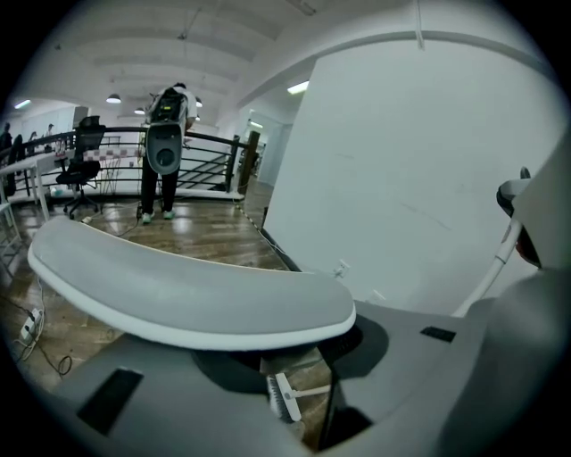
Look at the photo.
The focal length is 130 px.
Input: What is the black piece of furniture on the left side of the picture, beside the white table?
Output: An office chair
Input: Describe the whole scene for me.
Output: This is a wide, rounded view of a bright indoor room with a wooden floor and a white ceiling. A person stands in the background near a dark railing, and a large plain white panel fills much of the right side. Smooth grey and white parts, probably of a machine, take up the foreground.
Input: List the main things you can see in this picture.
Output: Person, office chair, white table, railing, whiteboard-like panel, brush, cables, ceiling lamps
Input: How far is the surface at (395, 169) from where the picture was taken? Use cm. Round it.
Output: 54cm
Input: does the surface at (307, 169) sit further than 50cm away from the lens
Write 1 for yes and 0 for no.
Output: 1
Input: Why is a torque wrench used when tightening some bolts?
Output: It lets you tighten a bolt to a set torque, so it is neither too loose nor overtightened.
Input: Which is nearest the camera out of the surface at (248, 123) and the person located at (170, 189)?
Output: The person located at (170, 189)
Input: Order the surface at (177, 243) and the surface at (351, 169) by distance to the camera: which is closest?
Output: The surface at (351, 169)
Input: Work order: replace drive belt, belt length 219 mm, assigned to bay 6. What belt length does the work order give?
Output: 219 mm
